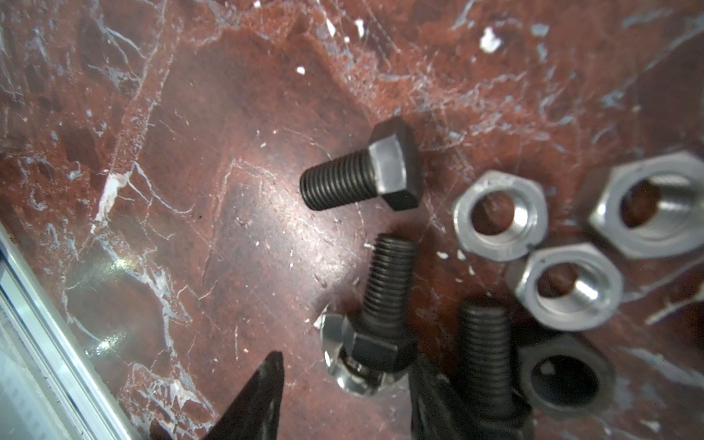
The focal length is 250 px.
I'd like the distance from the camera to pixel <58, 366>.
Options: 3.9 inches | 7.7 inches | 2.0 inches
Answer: 7.7 inches
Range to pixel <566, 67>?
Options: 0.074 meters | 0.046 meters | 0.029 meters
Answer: 0.074 meters
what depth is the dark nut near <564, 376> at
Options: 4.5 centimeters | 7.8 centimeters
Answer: 7.8 centimeters
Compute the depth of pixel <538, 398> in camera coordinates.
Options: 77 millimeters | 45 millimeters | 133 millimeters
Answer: 77 millimeters
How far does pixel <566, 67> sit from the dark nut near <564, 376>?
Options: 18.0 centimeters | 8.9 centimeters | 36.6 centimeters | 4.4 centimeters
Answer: 8.9 centimeters
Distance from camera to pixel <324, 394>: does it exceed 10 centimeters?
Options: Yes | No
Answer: Yes
